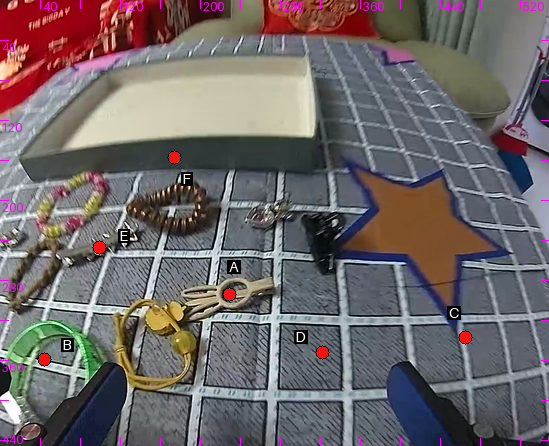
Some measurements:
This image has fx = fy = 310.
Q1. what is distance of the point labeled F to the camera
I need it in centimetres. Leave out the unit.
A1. 23.8

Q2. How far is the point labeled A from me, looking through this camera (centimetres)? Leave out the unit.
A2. 17.4

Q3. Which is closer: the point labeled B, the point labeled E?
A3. point labeled B

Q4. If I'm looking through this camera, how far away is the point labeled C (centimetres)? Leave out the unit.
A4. 16.1

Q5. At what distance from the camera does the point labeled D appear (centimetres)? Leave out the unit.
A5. 15.6

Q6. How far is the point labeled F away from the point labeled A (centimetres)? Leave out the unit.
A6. 12.8

